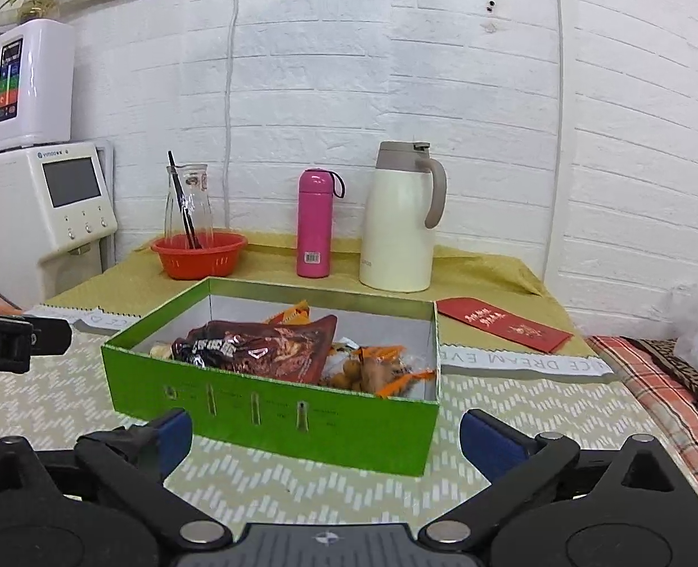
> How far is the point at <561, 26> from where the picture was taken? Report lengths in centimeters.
It's about 66.1 centimeters away.
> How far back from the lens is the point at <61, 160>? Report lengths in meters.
I'd say 0.690 meters.
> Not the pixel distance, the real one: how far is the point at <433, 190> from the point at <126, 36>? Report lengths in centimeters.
Around 78.1 centimeters.
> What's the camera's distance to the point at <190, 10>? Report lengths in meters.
Its depth is about 0.729 meters.
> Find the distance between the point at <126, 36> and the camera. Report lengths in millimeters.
751 millimeters, roughly.
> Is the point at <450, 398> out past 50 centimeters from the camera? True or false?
false
